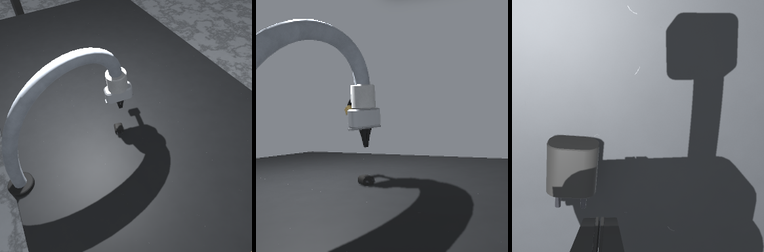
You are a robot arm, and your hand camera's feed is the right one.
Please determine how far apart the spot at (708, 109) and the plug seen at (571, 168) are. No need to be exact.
11 centimetres
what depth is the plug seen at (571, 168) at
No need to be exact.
21 centimetres
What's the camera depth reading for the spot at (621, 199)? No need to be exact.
25 centimetres
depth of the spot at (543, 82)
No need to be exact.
21 centimetres
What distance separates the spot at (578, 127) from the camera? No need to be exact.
22 centimetres
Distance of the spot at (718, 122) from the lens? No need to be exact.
24 centimetres
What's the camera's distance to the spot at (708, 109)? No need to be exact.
23 centimetres
